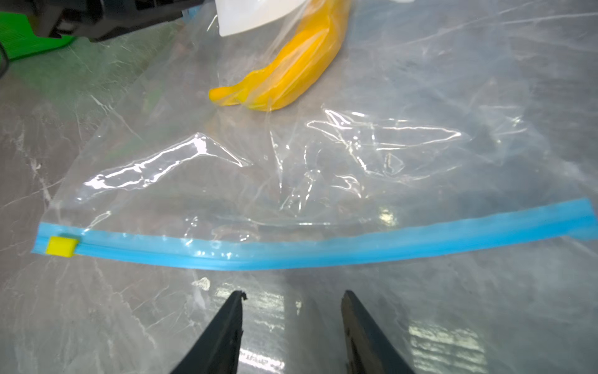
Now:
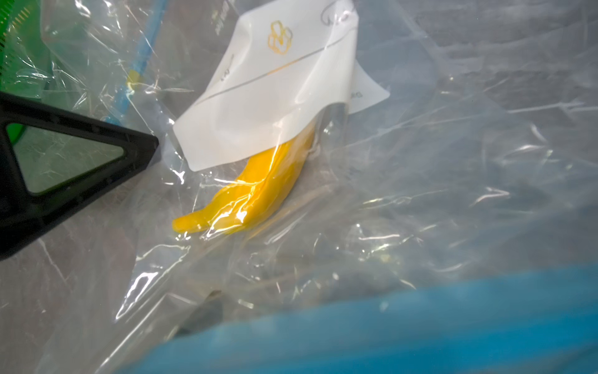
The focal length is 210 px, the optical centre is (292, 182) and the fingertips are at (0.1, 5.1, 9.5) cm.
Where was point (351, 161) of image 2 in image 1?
[408, 55]
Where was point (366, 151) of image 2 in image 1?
[424, 48]
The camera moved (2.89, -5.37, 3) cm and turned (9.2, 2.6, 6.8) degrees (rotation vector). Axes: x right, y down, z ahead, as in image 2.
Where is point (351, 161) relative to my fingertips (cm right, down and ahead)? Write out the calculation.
In image 1: (408, 55)
Lens distortion: small, but non-square pixels can throw off triangulation
Estimated depth ~ 13.1 cm
Right of the camera = (x - centre x) * depth / focal length = (351 - 292) * 13.1 / 210 = 3.7 cm
Down from the camera = (y - centre y) * depth / focal length = (161 - 182) * 13.1 / 210 = -1.3 cm
From the fingertips = (right, down, depth) - fingertips = (3.7, -1.3, 13.1) - (0.1, 5.1, 9.5) = (3.6, -6.4, 3.6) cm
Is that point where the fingertips would close? no
